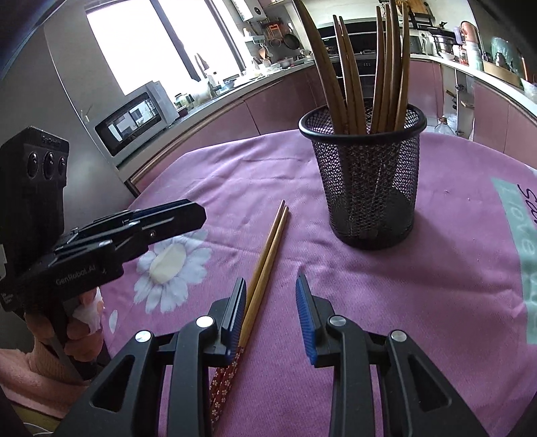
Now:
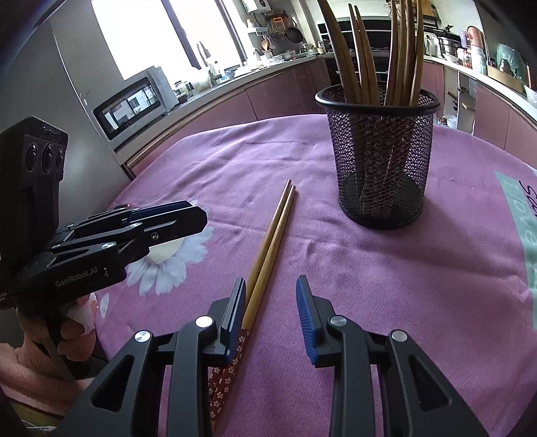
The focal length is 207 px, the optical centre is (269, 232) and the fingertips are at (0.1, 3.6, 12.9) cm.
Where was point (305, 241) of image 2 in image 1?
[296, 263]
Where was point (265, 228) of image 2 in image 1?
[259, 251]
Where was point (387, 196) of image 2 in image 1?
[374, 218]
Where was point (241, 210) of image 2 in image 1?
[238, 232]
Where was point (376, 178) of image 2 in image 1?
[364, 201]
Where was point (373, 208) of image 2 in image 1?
[360, 231]
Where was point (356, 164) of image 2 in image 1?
[344, 187]
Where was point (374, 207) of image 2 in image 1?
[361, 229]
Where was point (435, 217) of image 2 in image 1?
[426, 233]
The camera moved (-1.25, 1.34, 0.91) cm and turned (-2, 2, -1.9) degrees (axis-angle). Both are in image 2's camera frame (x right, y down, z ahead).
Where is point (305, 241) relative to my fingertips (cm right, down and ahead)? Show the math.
In image 1: (296, 263)
Lens distortion: small
Without the rotation = (296, 263) rotated by (2, -2, 1.9) degrees = (288, 256)
Shift in x = 288 - 305 = -17 px
Pixels from centre = 288 - 269 = 19 px
Depth = (focal length * move right - pixels from centre * move ahead) / shift = (207 * (-1.25) - 19 * 0.91) / (-17) = (-258.75 - 17.29) / (-17) = -276.04 / (-17) = 16.2 cm
Right of the camera = (x - centre x) * depth / focal length = (305 - 269) * 16.2 / 207 = 2.8 cm
Down from the camera = (y - centre y) * depth / focal length = (241 - 232) * 16.2 / 207 = 0.7 cm
Offset = (right, down, depth) - fingertips = (2.8, 0.7, 16.2) - (0.1, 3.6, 12.9) = (2.7, -2.9, 3.3) cm
Between the fingers? no
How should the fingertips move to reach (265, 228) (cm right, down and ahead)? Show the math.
In image 1: (259, 251)
Lens distortion: small
Without the rotation = (259, 251) rotated by (2, -2, 1.9) degrees = (251, 243)
Shift in y = 243 - 228 = 15 px
Pixels from centre = 243 - 232 = 11 px
Depth = (focal length * move down - pixels from centre * move ahead) / shift = (207 * 1.34 - 11 * 0.91) / 15 = (277.38 - 10.01) / 15 = 267.37 / 15 = 17.8 cm
Right of the camera = (x - centre x) * depth / focal length = (265 - 269) * 17.8 / 207 = -0.3 cm
Down from the camera = (y - centre y) * depth / focal length = (228 - 232) * 17.8 / 207 = -0.3 cm
Offset = (right, down, depth) - fingertips = (-0.3, -0.3, 17.8) - (0.1, 3.6, 12.9) = (-0.4, -3.9, 4.9) cm
Between the fingers? no
